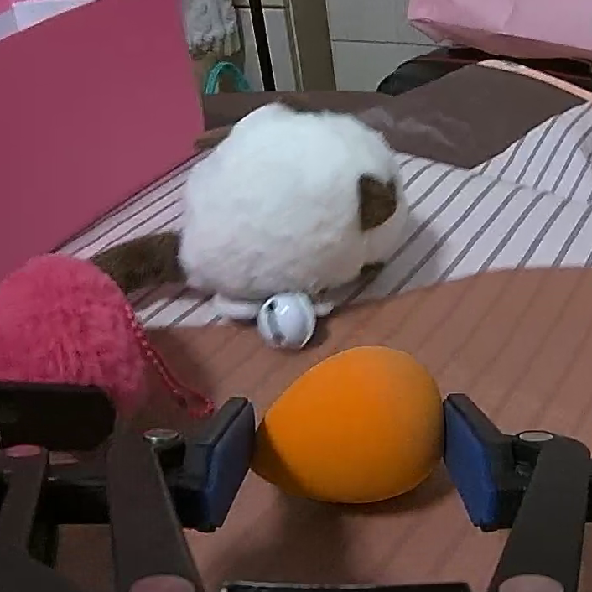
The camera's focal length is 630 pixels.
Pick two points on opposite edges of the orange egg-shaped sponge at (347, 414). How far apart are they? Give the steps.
Physical size ≈ 3.6 cm
Endpoints: (347, 349), (347, 505)
Apparent size = 505 - 349 = 156 px
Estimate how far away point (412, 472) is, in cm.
13.4
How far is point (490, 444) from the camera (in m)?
0.10
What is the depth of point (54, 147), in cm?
27.3
